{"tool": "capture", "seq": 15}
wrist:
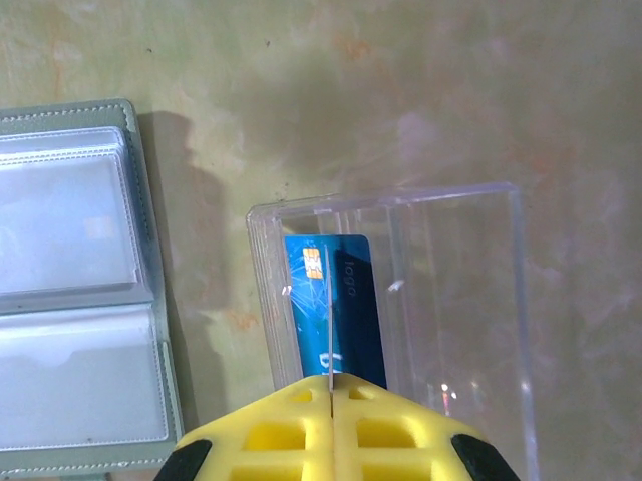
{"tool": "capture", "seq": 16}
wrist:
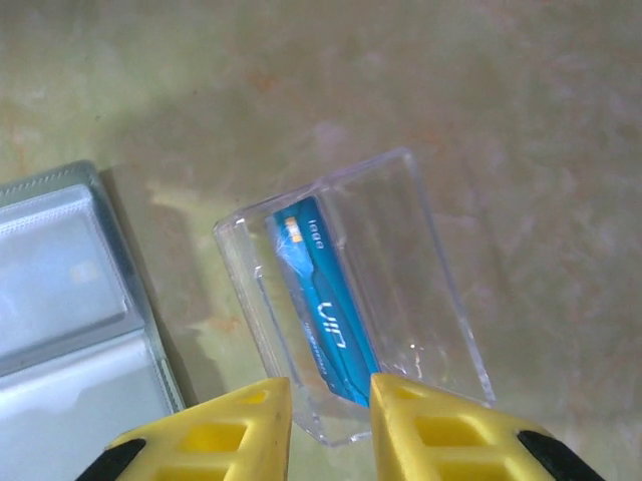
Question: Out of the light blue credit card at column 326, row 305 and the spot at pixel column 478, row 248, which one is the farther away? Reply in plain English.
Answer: The spot at pixel column 478, row 248 is further.

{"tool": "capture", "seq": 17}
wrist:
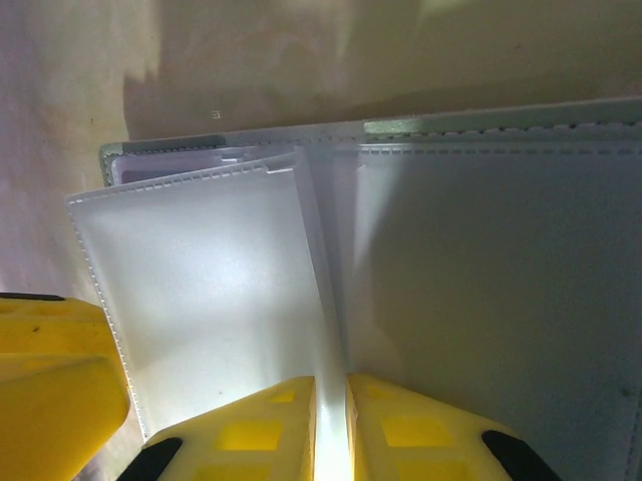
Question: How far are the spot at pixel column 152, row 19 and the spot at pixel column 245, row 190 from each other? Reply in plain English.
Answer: My estimate is 6.5 cm.

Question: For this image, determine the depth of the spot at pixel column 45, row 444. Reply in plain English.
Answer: It's roughly 7.0 cm from the lens.

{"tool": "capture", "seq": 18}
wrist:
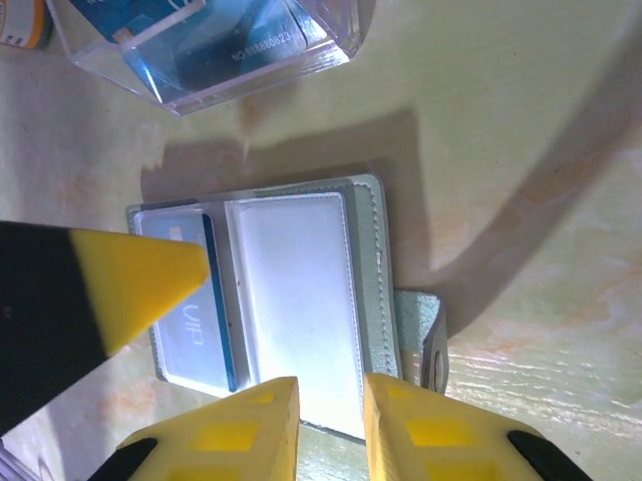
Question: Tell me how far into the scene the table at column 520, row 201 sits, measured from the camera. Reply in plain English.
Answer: That's 11.1 cm.

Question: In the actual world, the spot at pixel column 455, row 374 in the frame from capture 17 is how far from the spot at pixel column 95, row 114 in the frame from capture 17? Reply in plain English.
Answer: Close to 14.4 cm.

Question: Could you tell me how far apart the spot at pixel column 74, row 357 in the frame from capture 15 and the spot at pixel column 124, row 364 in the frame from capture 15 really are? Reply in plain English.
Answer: Close to 2.2 cm.

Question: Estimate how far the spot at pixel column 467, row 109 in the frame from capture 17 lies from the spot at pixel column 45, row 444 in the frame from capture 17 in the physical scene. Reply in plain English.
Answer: That's roughly 9.5 cm.

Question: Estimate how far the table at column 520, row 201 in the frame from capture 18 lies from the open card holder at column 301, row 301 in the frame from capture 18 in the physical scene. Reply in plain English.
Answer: They're about 8.6 cm apart.

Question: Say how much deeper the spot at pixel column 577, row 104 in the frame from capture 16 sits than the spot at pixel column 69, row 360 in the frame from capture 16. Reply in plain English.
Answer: Looks like 3.4 cm.

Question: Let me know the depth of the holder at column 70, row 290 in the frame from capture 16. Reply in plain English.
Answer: I'd estimate 17.5 cm.

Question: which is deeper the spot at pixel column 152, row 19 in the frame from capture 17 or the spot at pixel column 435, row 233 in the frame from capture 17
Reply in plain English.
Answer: Looks like the spot at pixel column 152, row 19 in the frame from capture 17.

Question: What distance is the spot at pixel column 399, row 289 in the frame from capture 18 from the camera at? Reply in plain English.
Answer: Roughly 13.8 cm from the viewpoint.

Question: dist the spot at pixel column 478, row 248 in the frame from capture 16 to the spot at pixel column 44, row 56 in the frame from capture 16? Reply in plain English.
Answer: About 23.6 cm apart.

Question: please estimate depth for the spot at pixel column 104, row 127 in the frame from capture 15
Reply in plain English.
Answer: Around 15.2 cm.

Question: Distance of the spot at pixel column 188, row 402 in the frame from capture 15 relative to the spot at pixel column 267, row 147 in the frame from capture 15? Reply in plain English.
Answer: About 12.0 cm apart.

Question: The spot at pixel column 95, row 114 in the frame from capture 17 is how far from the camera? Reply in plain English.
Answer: Close to 13.9 cm.

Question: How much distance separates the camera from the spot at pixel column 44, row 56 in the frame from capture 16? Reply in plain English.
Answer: 18.3 cm, roughly.

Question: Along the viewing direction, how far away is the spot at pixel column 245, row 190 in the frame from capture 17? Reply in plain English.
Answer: 8.0 cm.

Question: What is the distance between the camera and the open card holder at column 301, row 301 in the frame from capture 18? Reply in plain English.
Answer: The camera is 15.4 cm from the open card holder at column 301, row 301 in the frame from capture 18.

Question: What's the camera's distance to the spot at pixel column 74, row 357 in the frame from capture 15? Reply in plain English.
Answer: About 16.6 cm from the camera.

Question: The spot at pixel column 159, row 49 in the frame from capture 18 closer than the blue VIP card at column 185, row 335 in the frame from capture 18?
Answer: yep

